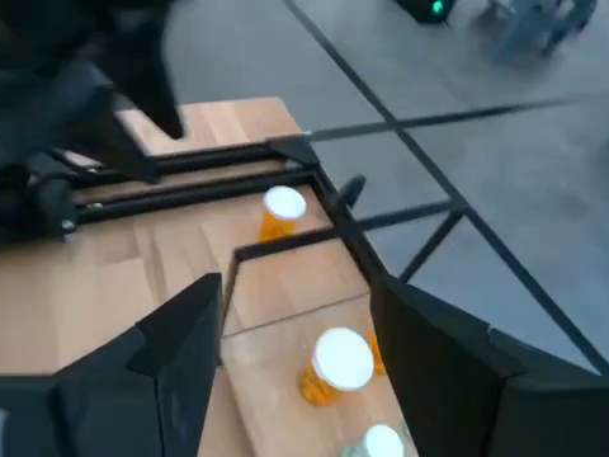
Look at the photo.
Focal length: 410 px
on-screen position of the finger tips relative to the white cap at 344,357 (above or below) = above
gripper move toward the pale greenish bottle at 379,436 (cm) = right: 7.7; down: 17.8; forward: 11.3
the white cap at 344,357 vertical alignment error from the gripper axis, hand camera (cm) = down: 14.3
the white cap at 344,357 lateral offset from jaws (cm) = right: 5.8
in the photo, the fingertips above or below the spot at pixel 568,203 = below
